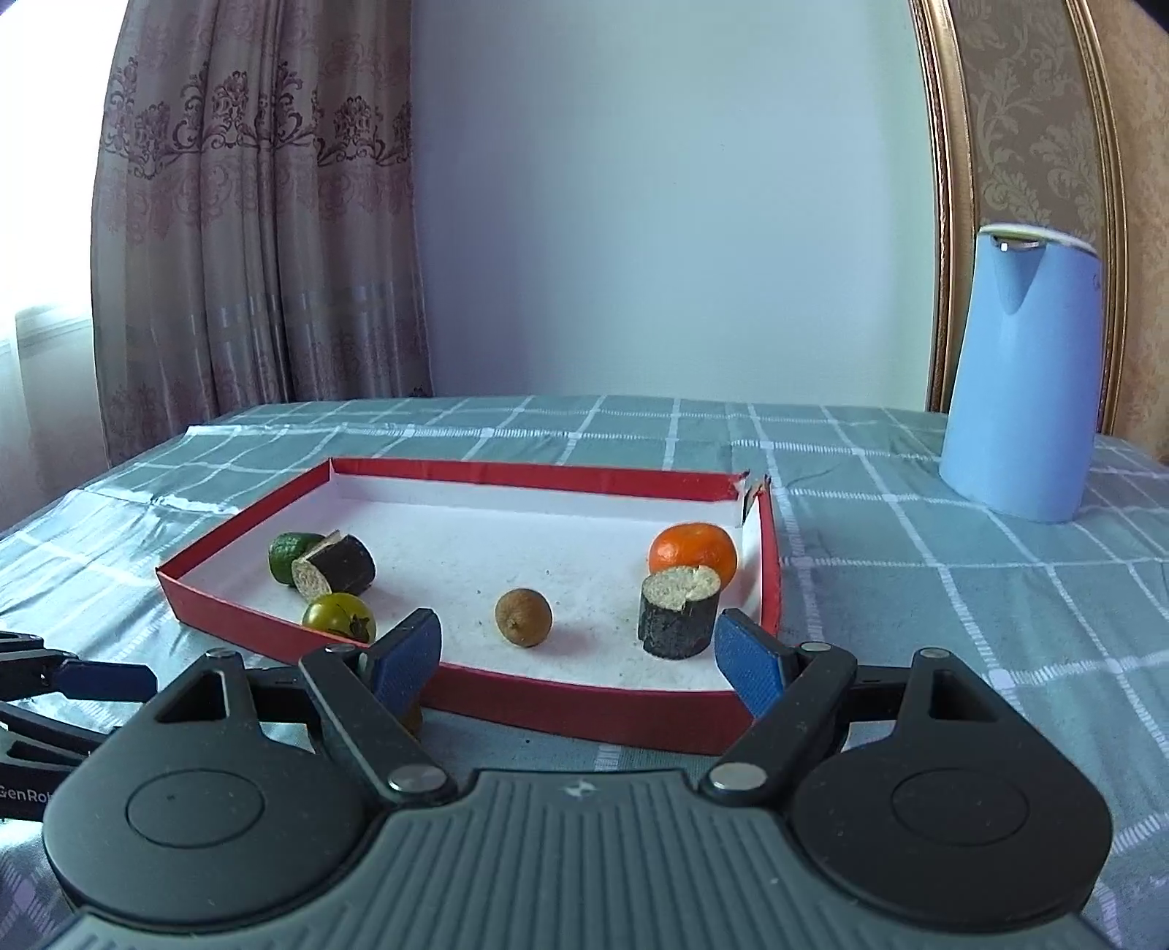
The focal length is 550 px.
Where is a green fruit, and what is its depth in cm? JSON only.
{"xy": [290, 546], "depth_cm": 27.8}
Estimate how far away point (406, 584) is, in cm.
29.2
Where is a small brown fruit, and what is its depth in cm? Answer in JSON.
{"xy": [521, 612], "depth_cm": 23.8}
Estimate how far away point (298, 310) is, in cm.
101.5
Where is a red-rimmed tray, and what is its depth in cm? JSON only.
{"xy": [452, 536], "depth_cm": 34.4}
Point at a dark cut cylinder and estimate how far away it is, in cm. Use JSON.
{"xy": [679, 598], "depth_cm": 22.3}
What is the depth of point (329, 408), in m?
0.710
